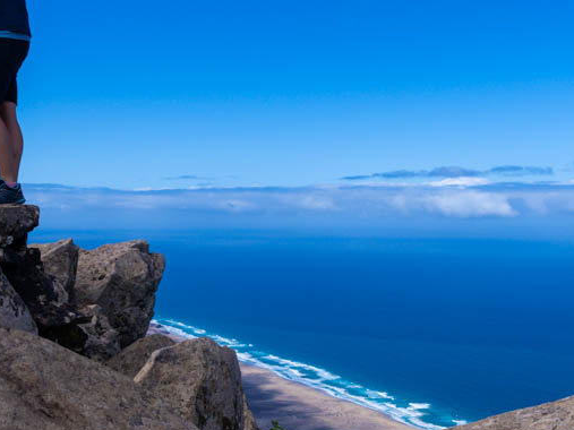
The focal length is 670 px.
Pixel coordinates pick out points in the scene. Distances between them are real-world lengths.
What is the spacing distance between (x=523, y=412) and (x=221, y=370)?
15.6 feet

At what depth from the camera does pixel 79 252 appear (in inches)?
612

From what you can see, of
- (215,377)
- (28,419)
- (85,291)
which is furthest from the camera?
(85,291)

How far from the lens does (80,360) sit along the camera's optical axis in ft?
15.7

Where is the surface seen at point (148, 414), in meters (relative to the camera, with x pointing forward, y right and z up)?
(4.70, -0.95, -1.37)

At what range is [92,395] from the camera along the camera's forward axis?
4516mm

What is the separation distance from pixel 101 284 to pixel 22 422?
10.6m

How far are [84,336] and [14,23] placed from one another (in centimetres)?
393

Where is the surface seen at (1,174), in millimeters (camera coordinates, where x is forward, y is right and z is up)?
(8068, -3413, 489)

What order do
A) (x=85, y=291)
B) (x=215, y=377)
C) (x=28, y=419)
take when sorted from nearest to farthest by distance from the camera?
(x=28, y=419), (x=215, y=377), (x=85, y=291)

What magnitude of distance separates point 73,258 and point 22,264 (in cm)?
455

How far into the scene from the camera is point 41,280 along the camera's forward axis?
8390 mm

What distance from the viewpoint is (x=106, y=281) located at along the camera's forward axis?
14.2 metres

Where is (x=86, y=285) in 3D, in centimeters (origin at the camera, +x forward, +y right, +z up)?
(1420, -419, -146)

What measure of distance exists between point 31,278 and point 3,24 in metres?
3.03

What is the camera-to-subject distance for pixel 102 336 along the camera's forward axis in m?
10.2

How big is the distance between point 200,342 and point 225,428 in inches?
41.7

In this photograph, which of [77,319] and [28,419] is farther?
[77,319]

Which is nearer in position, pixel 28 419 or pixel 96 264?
pixel 28 419

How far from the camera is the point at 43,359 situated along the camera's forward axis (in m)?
4.54

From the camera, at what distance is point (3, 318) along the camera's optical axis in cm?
692

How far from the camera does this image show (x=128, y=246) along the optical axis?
52.2 ft
